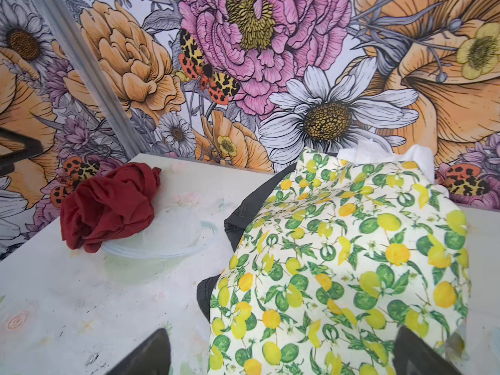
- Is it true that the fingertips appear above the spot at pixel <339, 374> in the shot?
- Yes.
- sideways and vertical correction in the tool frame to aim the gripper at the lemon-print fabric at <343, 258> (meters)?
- Right 0.071 m, down 0.072 m.
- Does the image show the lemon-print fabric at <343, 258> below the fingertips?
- No.
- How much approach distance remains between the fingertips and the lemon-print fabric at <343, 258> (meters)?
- About 0.141 m.
